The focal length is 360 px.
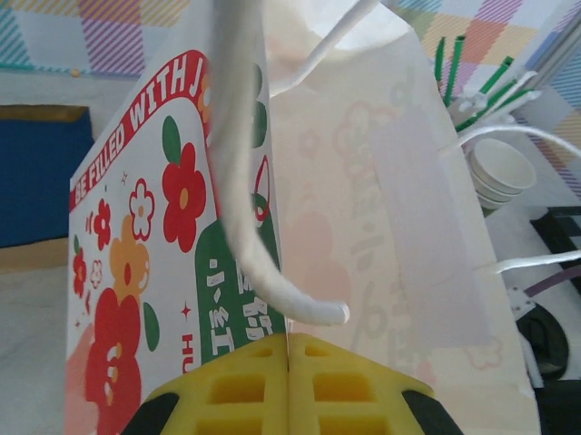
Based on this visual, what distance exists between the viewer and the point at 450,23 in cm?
68.9

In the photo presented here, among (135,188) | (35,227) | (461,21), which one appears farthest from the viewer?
(461,21)

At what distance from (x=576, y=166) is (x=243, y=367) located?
3.196ft

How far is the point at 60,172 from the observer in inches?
16.43

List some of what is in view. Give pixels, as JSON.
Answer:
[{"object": "white paper bag", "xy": [381, 200]}]

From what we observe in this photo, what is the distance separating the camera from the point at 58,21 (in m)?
0.540

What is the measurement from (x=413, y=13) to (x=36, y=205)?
684 mm

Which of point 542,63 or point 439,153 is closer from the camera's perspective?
point 439,153

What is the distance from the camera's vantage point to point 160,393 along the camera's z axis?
2.49 inches

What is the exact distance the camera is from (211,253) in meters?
0.125

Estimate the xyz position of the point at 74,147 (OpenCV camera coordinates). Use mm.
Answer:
(-263, -89, 442)

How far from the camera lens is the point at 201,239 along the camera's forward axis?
5.10 inches

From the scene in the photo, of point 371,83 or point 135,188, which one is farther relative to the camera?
point 371,83

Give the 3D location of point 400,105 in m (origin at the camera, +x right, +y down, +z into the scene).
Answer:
(0.063, -0.062, 0.194)

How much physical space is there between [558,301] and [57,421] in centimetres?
66.5

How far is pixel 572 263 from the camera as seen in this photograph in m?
0.575

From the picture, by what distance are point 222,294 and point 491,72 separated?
36.56 inches

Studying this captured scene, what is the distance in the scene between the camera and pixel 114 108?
0.560m
